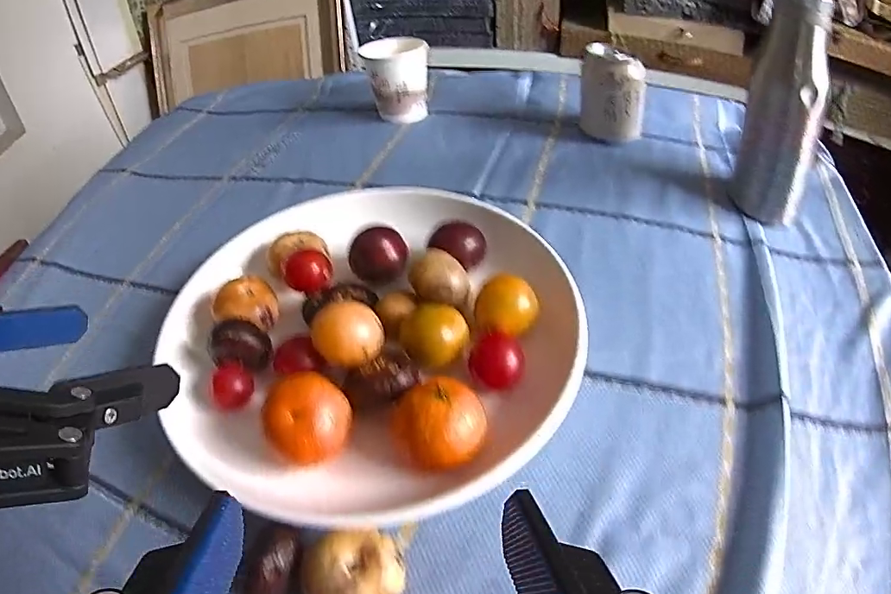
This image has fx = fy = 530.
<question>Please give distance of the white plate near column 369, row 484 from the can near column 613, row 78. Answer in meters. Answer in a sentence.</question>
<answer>distance from the white plate near column 369, row 484 to the can near column 613, row 78 is roughly 0.415m</answer>
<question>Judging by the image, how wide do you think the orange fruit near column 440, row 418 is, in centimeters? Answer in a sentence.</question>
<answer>The width across the orange fruit near column 440, row 418 works out to 4.3cm.</answer>
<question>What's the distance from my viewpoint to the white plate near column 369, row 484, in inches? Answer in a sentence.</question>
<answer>The z-distance from the camera to the white plate near column 369, row 484 is 10.4in.</answer>
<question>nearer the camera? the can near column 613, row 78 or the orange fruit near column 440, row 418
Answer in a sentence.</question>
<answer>Out of the can near column 613, row 78 and the orange fruit near column 440, row 418, closest to the camera is the orange fruit.</answer>
